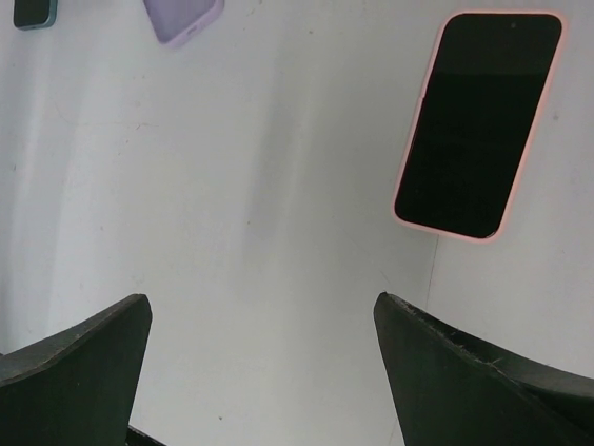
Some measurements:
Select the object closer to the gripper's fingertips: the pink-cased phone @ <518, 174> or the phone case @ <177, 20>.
The pink-cased phone

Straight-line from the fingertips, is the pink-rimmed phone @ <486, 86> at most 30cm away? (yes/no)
Yes

